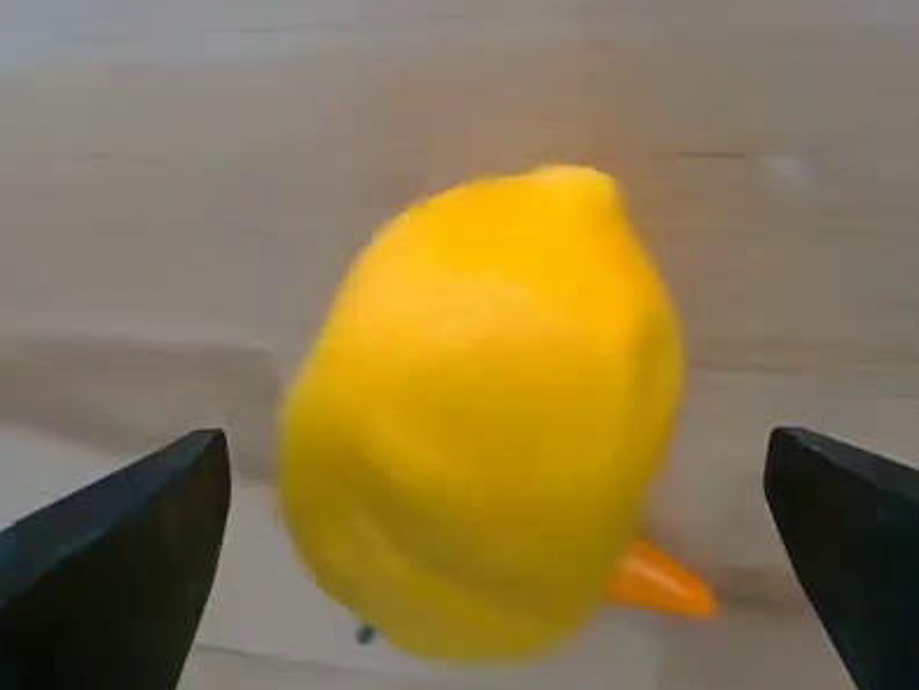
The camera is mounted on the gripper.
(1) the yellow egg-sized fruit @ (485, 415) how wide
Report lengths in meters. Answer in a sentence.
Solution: A grasp on the yellow egg-sized fruit @ (485, 415) requires a jaw opening of about 0.048 meters.
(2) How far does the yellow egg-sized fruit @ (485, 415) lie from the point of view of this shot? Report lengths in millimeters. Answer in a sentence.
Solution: In camera coordinates, the yellow egg-sized fruit @ (485, 415) has a depth of 78 millimeters.
